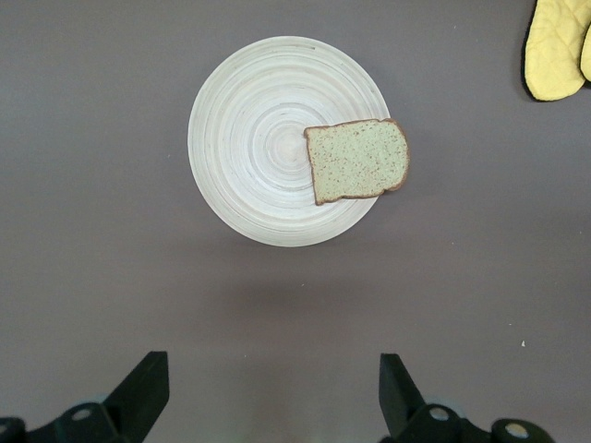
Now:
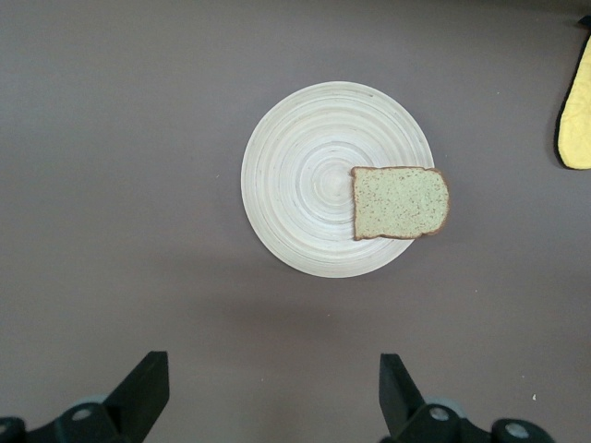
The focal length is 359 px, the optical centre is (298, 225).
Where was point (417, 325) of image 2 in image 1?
[395, 285]
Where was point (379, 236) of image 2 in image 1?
[341, 198]
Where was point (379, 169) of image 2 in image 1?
[331, 127]
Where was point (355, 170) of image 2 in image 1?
[308, 131]
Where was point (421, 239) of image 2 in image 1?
[385, 195]
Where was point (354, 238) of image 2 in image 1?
[315, 203]
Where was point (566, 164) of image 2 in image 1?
[536, 97]
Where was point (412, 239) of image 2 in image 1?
[375, 197]
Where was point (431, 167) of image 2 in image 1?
[386, 118]
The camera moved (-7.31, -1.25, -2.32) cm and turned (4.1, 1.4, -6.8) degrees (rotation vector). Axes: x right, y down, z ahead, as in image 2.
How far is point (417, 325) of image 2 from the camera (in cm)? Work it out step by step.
Match in image 1: (395, 285)
Lens distortion: small
Without the rotation = (395, 285) rotated by (-4.1, -1.4, 6.8) degrees = (378, 322)
Parallax in x = 378 - 417 = -39 px
Pixels from centre = 378 - 298 = 80 px
Depth = (focal length * move right - pixels from centre * move ahead) / parallax = (359 * (-7.31) - 80 * (-2.32)) / (-39) = (-2624.29 - (-185.6)) / (-39) = -2438.69 / (-39) = 62.5 cm
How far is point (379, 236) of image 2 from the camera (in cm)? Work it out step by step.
Match in image 1: (341, 198)
Lens distortion: small
Without the rotation = (341, 198) rotated by (-4.1, -1.4, 6.8) degrees = (333, 228)
Parallax in x = 333 - 379 = -46 px
Pixels from centre = 333 - 298 = 35 px
Depth = (focal length * move right - pixels from centre * move ahead) / parallax = (359 * (-7.31) - 35 * (-2.32)) / (-46) = (-2624.29 - (-81.2)) / (-46) = -2543.09 / (-46) = 55.3 cm
